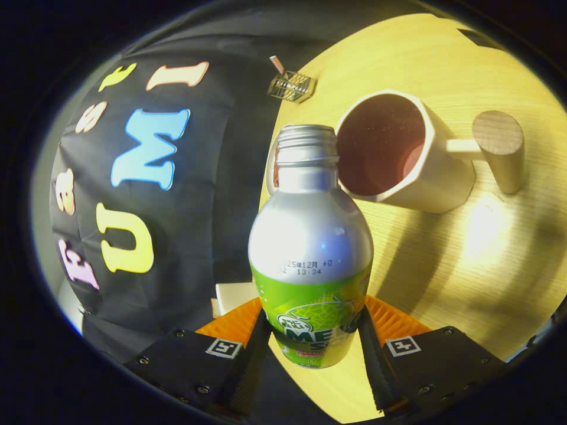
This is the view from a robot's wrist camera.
(1) I want the depth gap: how far behind the bottle @ <310, 248> is pixel <196, 266> (inches)? Round it.
Solution: About 25 inches further away.
(2) Can you tell me which is farther away, pixel <208, 134> or pixel <243, 268>?
Solution: Pixel <243, 268>, I'd say.
(3) 40 inches: is pixel <186, 118> farther than that from the camera? Return a boolean.
Solution: false
(4) Tell me the distance from the camera to pixel <386, 273>. Report lengths in inches. Round it.
Solution: I'd estimate 9 inches.
(5) I need to know which is nearer the camera, pixel <162, 209> or pixel <322, 309>.
Solution: That would be pixel <322, 309>.
(6) Please determine how far apart pixel <243, 268> and the bottle @ <310, 248> are. Report lengths in inches. Round it.
Solution: It comes to 31 inches.
